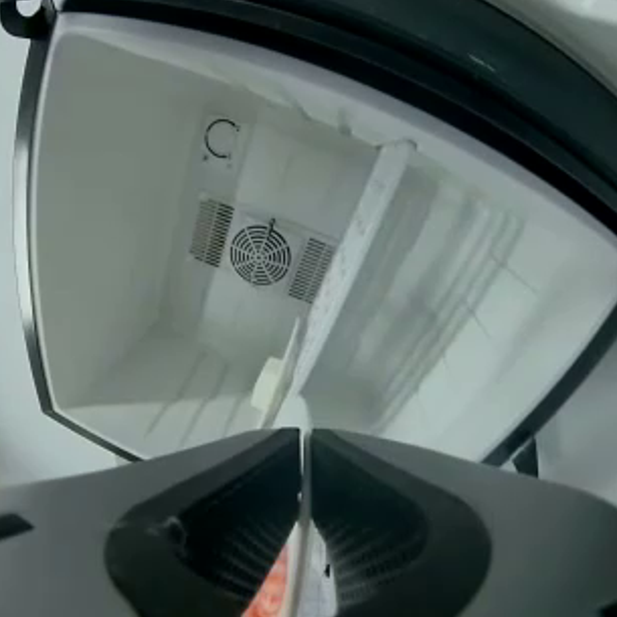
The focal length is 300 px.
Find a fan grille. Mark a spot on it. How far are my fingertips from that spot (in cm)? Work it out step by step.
Where the fingertips would meet: at (288, 427), depth ≈ 10.7 cm
Fan grille: at (259, 251), depth ≈ 38.5 cm
Ahead = object depth − fingertip depth = 38.5 − 10.7 = 27.8 cm
Right of the fingertips ≈ -5.4 cm
Down from the fingertips ≈ -9.3 cm
Total distance = √(ahead² + right² + down²) = √(27.8² + (-5.4)² + (-9.3)²) = 29.8 cm
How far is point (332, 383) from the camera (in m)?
0.47
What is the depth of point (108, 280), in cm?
29.8
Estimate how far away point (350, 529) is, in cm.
8.2
